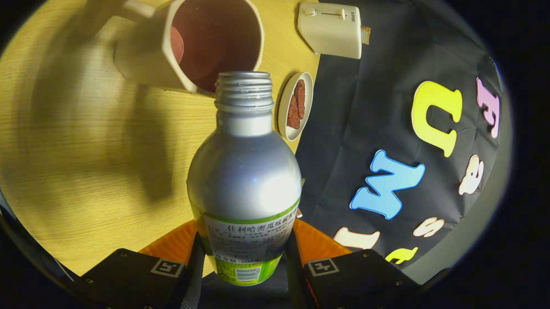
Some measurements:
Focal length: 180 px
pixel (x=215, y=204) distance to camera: 7 cm.
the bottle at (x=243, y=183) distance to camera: 7 cm.
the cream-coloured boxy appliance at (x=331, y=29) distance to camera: 30 cm.
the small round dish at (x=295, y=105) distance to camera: 46 cm.
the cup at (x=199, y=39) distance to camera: 12 cm.
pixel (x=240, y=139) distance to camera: 8 cm.
